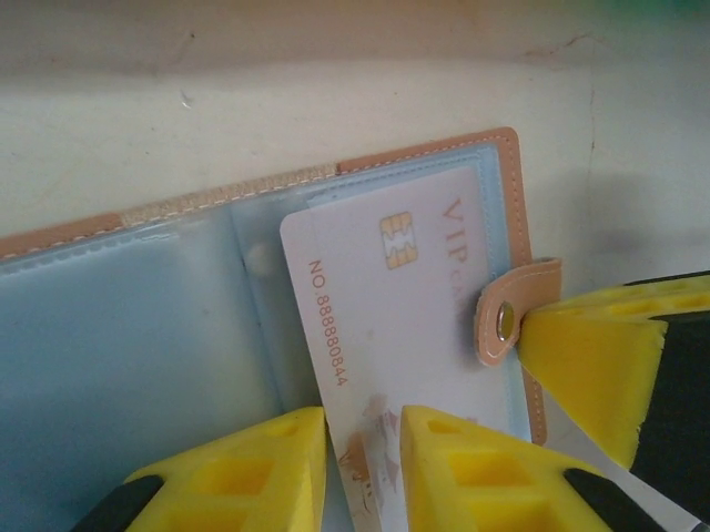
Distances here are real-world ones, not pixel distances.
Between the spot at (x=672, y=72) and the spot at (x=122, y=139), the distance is twenty centimetres.
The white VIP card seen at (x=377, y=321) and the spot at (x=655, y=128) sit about fifteen centimetres from each other.
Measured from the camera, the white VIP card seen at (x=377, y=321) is ten centimetres away.
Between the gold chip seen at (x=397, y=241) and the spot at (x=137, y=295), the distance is five centimetres.
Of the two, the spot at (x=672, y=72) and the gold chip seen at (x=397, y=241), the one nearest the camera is the gold chip seen at (x=397, y=241).
